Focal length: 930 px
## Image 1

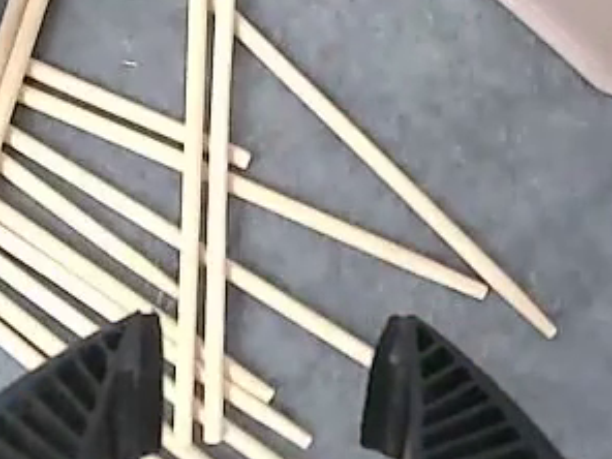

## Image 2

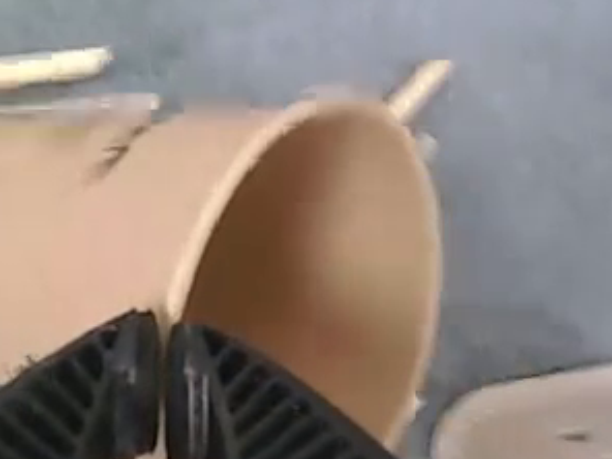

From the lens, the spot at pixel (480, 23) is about 251 mm away.
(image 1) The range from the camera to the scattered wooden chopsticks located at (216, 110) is 277 mm.
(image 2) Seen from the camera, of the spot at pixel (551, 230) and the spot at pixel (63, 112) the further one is the spot at pixel (551, 230).
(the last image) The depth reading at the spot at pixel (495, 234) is 259 mm.
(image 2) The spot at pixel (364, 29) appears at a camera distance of 242 mm.
